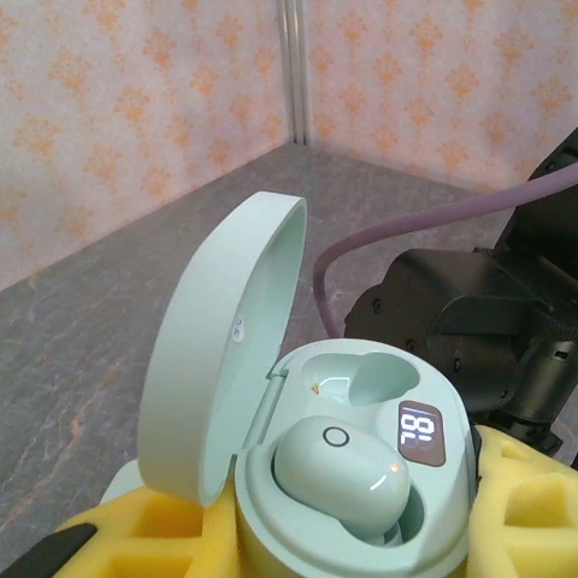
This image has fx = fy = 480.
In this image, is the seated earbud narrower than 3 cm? Yes.
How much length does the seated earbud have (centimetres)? 2.1 cm.
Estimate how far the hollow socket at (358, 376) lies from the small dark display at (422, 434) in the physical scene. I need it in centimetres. 2.4 cm.
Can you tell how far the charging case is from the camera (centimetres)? 6.2 cm.
